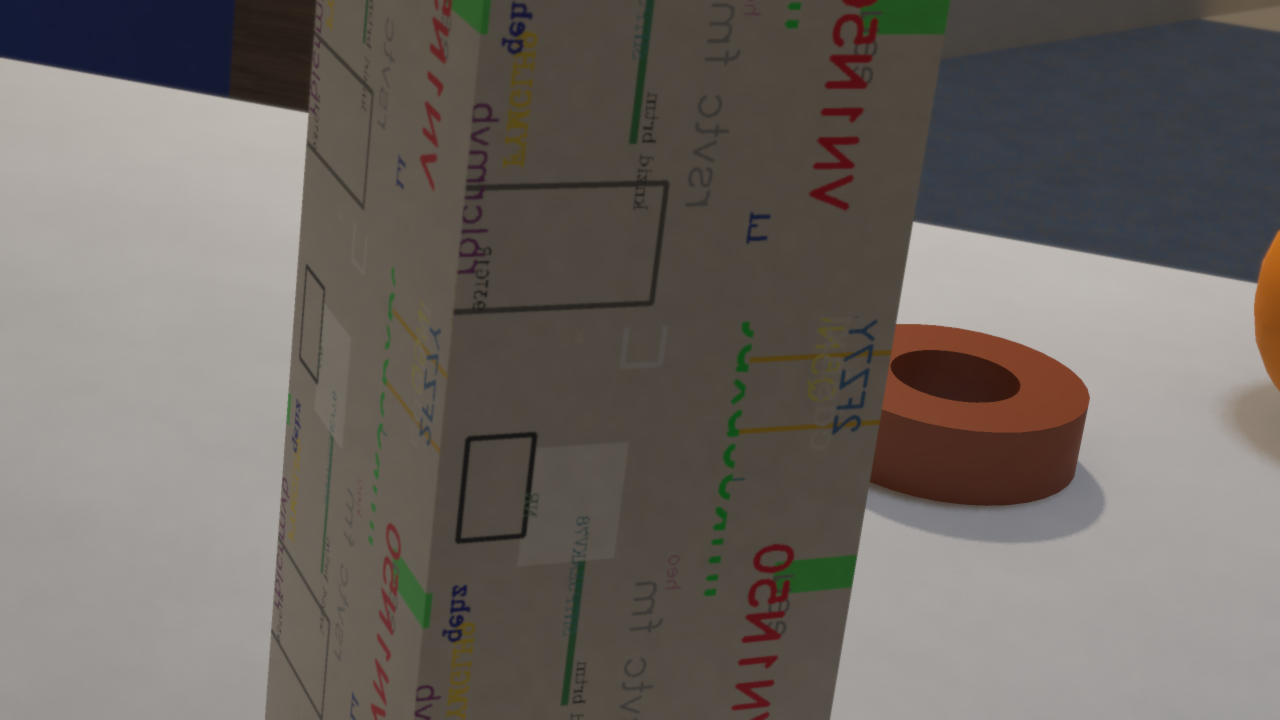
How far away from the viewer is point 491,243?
364 mm

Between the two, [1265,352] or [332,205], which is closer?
[332,205]

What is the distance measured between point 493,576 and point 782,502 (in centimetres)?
4.7

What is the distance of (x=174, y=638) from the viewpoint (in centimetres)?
51.5

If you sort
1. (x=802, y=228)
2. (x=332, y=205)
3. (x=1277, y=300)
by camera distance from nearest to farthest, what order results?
(x=802, y=228), (x=332, y=205), (x=1277, y=300)

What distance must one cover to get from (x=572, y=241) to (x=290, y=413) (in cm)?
9.3

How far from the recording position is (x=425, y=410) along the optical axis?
0.38 metres

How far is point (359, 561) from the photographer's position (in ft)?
1.35

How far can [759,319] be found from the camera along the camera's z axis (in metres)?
0.39

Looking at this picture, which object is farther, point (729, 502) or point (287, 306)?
point (287, 306)

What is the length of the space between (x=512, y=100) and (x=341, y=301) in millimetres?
70

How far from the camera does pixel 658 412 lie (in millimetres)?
386

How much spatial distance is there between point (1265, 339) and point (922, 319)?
0.10 meters

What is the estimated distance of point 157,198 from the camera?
74.3 cm

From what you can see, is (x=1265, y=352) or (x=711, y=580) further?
(x=1265, y=352)

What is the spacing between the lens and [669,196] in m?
0.37

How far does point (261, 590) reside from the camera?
0.54 meters

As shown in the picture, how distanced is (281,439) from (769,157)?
255mm

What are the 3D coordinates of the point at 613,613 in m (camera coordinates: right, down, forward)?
(-0.004, 0.038, 0.397)

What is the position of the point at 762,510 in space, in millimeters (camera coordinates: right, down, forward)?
(19, 23, 401)

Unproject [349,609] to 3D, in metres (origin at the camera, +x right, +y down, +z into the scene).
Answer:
(-0.046, 0.040, 0.418)

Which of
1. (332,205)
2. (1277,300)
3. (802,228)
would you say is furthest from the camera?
(1277,300)

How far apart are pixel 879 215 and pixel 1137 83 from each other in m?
4.22
